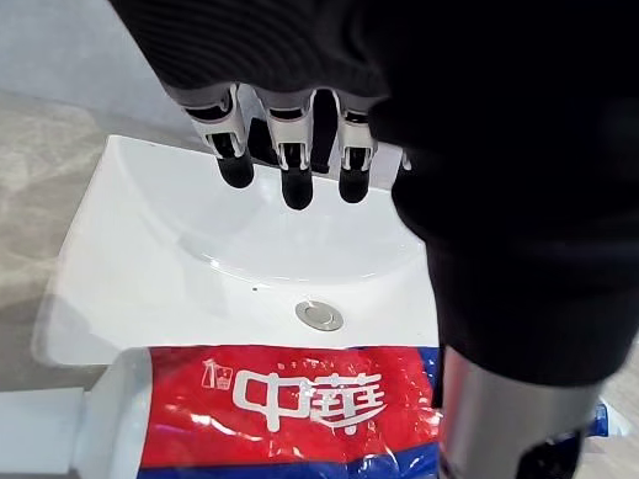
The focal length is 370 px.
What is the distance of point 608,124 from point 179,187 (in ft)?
1.266

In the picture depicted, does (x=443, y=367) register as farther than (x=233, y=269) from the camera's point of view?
No

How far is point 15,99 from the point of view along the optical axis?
0.381 meters

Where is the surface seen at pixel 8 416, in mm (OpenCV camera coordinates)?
(-66, 38, 82)

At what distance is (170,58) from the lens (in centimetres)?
7.6

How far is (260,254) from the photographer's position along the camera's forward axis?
0.440 meters

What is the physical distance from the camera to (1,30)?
378 millimetres

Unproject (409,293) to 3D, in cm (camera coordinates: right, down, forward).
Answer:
(11.6, 7.1, 47.8)

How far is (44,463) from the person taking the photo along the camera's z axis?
8.3cm

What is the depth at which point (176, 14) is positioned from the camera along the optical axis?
0.205 ft

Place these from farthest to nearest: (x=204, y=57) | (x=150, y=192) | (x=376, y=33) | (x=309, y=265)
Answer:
(x=309, y=265)
(x=150, y=192)
(x=204, y=57)
(x=376, y=33)

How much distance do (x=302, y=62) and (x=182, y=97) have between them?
0.134 feet

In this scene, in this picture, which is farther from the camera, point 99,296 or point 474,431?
point 99,296

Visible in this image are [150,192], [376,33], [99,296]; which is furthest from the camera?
[150,192]

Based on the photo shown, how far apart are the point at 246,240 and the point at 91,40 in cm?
25.9

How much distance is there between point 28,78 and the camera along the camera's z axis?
400mm

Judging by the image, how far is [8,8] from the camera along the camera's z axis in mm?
372

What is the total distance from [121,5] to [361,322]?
383 millimetres

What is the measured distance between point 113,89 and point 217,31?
0.438 m

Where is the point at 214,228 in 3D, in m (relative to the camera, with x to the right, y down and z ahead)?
(-0.113, -0.011, 0.412)

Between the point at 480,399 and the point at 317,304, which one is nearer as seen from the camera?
the point at 480,399

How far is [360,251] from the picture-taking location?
0.491m

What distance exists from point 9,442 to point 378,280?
1.430 feet
